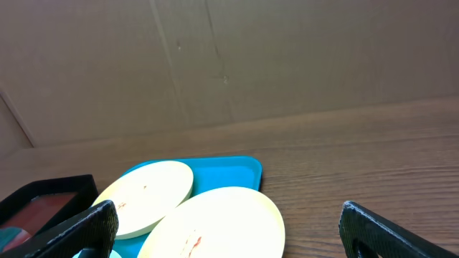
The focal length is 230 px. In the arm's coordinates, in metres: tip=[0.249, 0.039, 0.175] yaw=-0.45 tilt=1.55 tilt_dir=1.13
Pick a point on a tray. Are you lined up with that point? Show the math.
Tray: at (237, 168)
Spot straight below the gripper: below the picture
Offset right in the picture ≈ -0.028 m
Offset up in the picture ≈ 0.299 m
Picture right, in the arm's axes = (cos(yaw), sin(yaw)) = (cos(-0.45), sin(-0.45)) = (0.900, -0.435)
Picture up, in the arm's axes = (-sin(yaw), cos(yaw)) = (0.435, 0.900)
Move = offset right × picture right + offset up × picture up = -0.028 × (0.900, -0.435) + 0.299 × (0.435, 0.900) = (0.105, 0.281) m
Goal = tip + move = (0.249, 0.039) + (0.105, 0.281) = (0.354, 0.320) m
Length of the move = √(0.105² + 0.281²) = 0.300 m
Lined up (within 0.02 m)? 0.300 ≥ 0.02, so no
